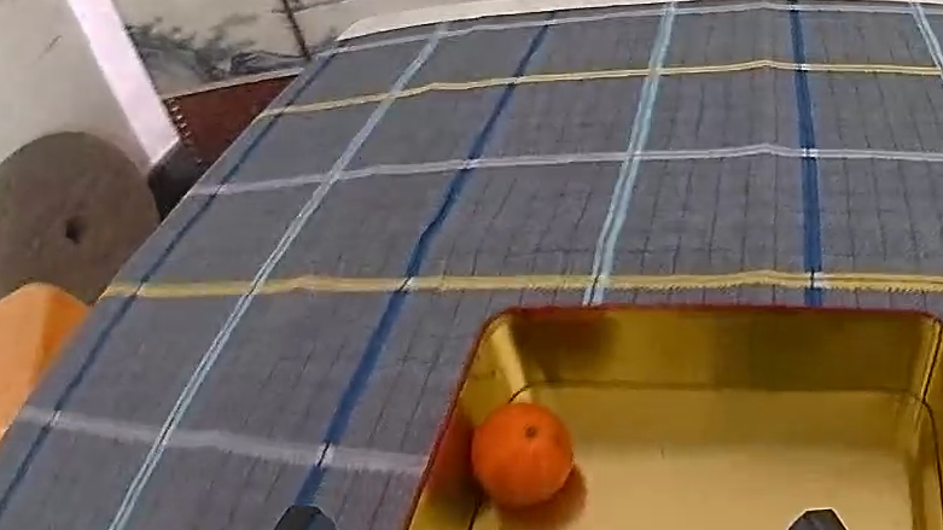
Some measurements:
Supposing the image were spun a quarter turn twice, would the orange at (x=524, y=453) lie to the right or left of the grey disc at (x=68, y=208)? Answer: Left.
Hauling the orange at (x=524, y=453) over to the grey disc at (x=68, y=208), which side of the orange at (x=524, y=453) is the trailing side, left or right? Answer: Right.
